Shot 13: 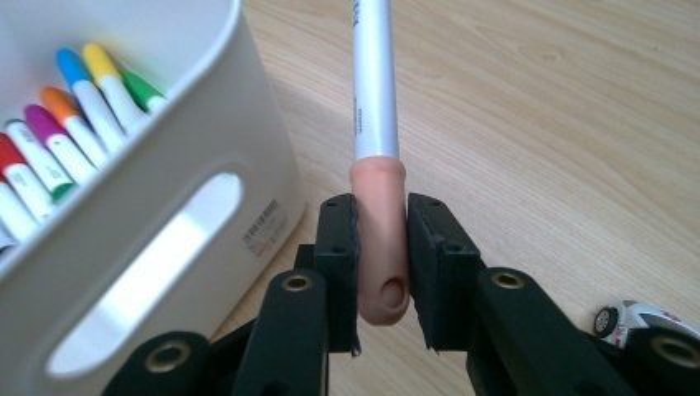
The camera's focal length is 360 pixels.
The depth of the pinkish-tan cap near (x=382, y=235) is 103mm.
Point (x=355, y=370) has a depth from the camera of 200mm.
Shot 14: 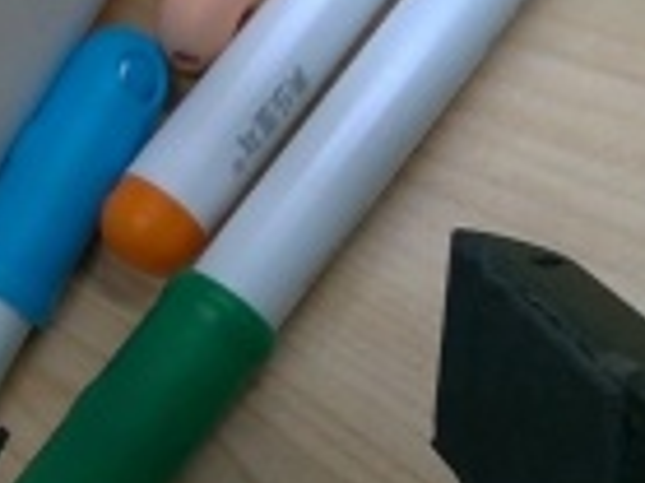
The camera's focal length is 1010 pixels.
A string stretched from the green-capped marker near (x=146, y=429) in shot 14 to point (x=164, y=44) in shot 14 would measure 60mm.
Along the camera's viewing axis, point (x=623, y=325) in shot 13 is 176mm out.
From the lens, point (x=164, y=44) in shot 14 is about 153mm away.
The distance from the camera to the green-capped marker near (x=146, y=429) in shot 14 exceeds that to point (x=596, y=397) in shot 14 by 52mm.
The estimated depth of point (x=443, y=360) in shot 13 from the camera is 198mm.
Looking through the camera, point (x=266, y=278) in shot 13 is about 225mm away.
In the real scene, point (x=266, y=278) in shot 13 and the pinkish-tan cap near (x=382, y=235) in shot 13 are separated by 142mm, point to point.
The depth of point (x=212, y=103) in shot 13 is 107mm.
